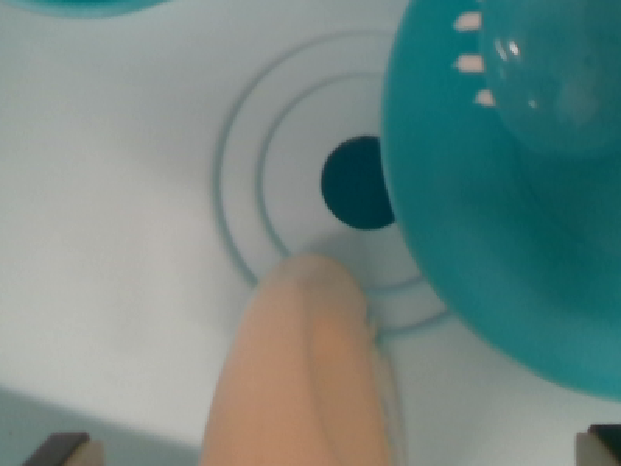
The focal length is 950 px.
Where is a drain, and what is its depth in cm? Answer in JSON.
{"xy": [358, 183], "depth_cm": 18.4}
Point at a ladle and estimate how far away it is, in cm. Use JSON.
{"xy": [579, 24], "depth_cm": 14.5}
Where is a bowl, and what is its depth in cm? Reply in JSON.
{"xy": [618, 257], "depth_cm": 17.2}
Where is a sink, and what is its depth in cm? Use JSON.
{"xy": [27, 257], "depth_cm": 18.4}
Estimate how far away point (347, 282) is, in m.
0.17
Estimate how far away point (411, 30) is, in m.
0.17
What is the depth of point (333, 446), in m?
0.12
